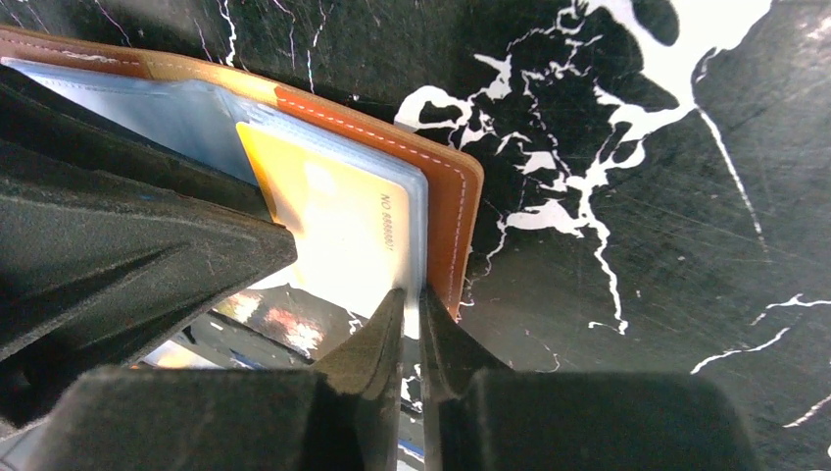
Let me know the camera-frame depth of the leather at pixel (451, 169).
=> Roughly 0.101 metres from the viewpoint.
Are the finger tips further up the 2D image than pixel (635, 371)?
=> Yes.
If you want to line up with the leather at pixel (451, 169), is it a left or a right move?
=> For the leather at pixel (451, 169), it's right.
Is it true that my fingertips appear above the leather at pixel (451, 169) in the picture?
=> No.
